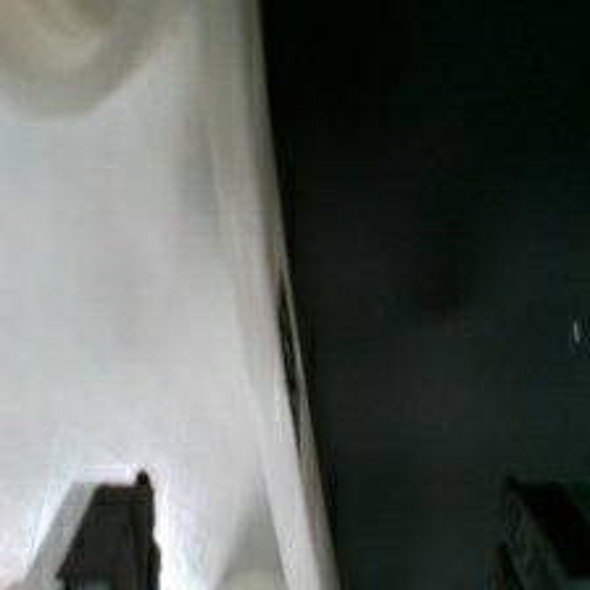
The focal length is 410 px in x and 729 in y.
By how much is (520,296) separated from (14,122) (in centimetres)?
12.2

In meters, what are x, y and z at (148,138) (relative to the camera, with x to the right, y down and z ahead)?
(-0.034, -0.019, 0.093)

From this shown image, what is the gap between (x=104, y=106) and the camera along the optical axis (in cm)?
9.1

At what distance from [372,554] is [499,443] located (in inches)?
1.60

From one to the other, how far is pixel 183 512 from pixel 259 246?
0.167 ft

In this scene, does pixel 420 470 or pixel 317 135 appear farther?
pixel 420 470

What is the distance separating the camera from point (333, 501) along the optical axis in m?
0.12

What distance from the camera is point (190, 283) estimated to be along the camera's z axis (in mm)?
102

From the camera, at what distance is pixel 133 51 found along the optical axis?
9.0 centimetres

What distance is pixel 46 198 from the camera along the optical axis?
0.313ft

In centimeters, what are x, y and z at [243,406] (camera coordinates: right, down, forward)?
(-1.5, 1.8, 11.2)

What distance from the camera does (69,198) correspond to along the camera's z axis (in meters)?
0.10

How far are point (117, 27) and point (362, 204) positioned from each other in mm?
59

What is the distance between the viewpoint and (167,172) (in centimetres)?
9.5

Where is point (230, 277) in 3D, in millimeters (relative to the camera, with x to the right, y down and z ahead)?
(-17, -2, 103)

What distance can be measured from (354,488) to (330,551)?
15 millimetres

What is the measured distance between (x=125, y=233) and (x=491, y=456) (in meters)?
0.10

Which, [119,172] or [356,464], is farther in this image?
[356,464]

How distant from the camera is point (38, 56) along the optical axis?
88 millimetres

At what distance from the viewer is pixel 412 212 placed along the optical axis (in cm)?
10.2
